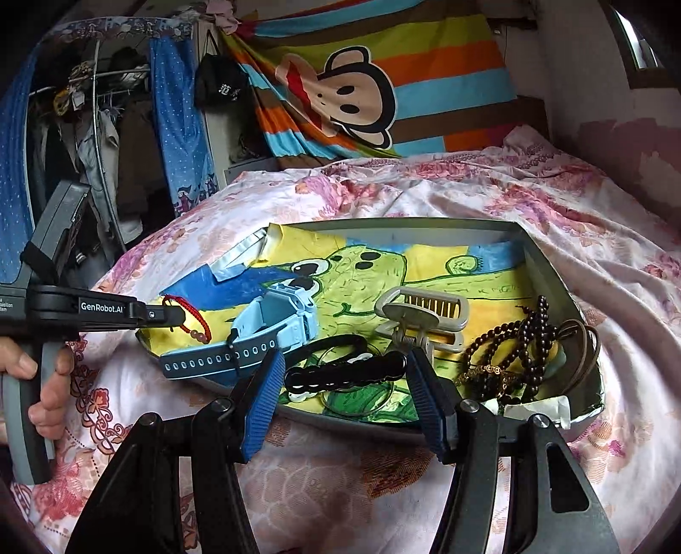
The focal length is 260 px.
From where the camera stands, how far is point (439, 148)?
1.25m

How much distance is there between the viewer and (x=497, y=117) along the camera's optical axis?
102.3 cm

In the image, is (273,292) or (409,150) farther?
(409,150)

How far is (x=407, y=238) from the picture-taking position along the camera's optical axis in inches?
12.09

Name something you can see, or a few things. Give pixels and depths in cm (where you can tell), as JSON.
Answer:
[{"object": "blue watch", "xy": [273, 333], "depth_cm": 15.3}, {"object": "striped monkey blanket", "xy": [362, 94], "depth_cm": 118.1}, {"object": "rack", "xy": [93, 92]}, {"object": "black wavy hair clip", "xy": [347, 373], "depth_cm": 12.2}]

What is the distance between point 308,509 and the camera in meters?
0.09

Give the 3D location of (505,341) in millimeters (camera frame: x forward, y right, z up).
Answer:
(156, 115, -38)

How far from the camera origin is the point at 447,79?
40.21 inches

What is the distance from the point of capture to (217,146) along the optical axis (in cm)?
122.3

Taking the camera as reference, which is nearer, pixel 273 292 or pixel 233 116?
pixel 273 292

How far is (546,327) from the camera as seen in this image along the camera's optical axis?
0.12 m

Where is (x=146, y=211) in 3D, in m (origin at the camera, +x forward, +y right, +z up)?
(0.857, -0.842, 0.329)

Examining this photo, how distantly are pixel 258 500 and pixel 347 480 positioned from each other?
1.89 inches

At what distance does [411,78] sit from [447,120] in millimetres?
316

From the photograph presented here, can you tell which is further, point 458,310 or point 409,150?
point 409,150

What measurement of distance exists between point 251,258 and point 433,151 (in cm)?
134.1

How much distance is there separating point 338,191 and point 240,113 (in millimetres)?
1147

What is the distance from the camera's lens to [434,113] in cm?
115.7
